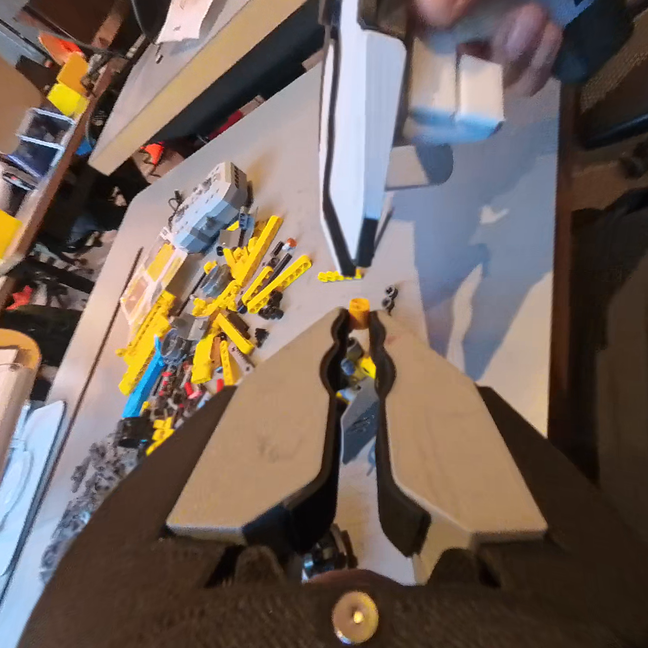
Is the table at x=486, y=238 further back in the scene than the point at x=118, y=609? yes
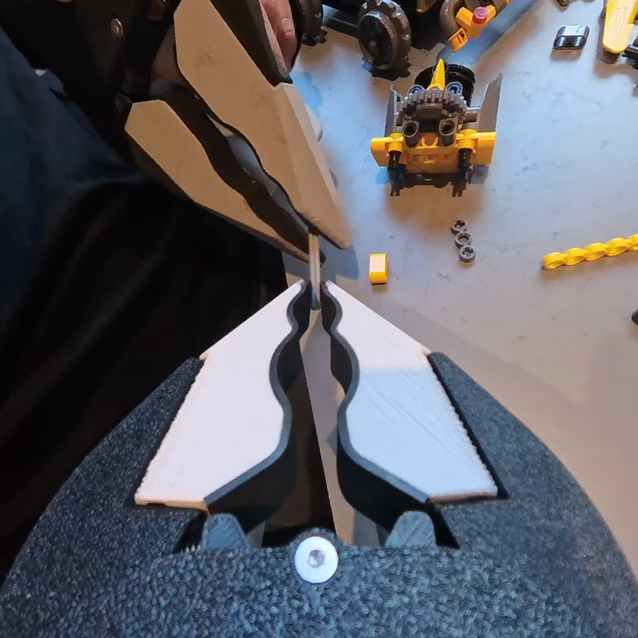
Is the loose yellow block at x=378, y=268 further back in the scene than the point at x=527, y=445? yes
